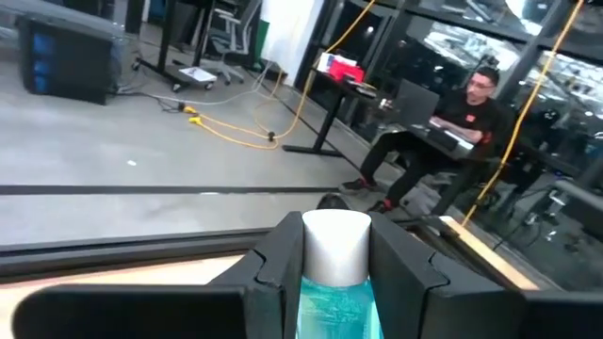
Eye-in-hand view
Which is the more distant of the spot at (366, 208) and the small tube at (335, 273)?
The spot at (366, 208)
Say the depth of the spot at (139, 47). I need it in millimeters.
Approx. 3468 millimeters
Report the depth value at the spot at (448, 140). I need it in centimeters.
Approx. 181.6 centimeters
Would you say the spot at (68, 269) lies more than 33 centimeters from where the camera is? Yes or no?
No
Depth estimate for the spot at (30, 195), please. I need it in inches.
Approx. 52.2 inches
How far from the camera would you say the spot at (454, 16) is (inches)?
Approx. 129.2 inches
